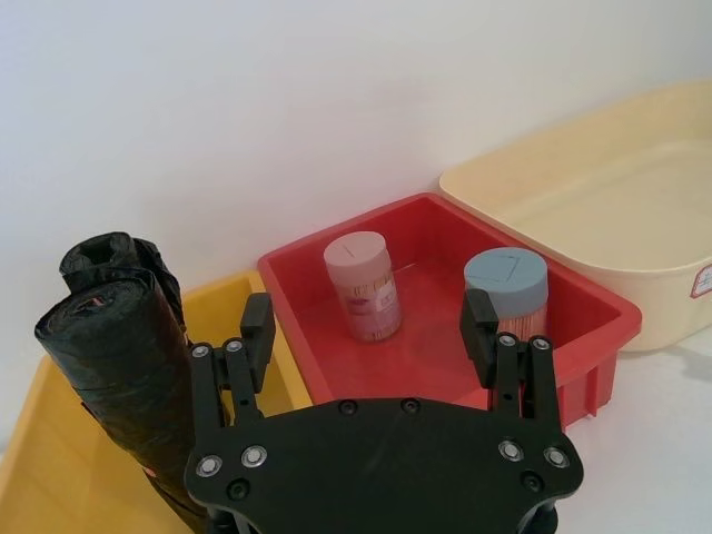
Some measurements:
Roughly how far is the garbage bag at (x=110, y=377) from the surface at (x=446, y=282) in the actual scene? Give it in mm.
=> 309 mm
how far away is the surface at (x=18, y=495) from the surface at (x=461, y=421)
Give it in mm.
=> 271 mm
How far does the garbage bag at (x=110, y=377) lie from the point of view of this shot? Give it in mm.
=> 179 mm
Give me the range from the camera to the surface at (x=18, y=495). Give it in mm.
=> 245 mm
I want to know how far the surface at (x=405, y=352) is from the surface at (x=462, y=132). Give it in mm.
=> 231 mm
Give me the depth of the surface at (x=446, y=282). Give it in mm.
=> 421 mm
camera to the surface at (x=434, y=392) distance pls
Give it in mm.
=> 317 mm
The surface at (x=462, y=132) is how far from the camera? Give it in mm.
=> 441 mm
